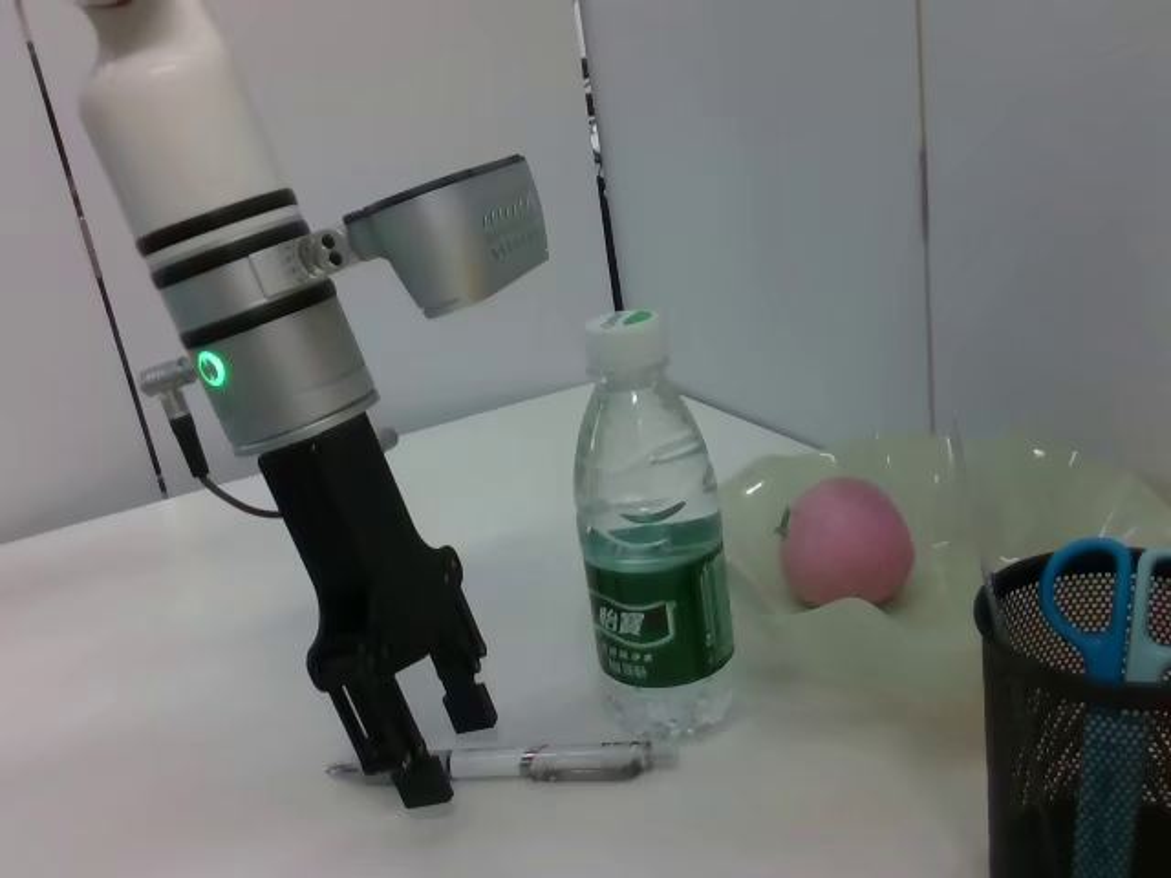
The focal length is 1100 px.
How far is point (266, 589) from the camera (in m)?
0.677
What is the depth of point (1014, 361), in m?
0.582
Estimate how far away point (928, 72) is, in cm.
57.9
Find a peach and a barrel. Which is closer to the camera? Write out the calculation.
Peach: pixel (846, 542), depth ≈ 52.6 cm
Barrel: pixel (551, 758), depth ≈ 45.9 cm
Depths: 45.9 < 52.6
Closer: barrel
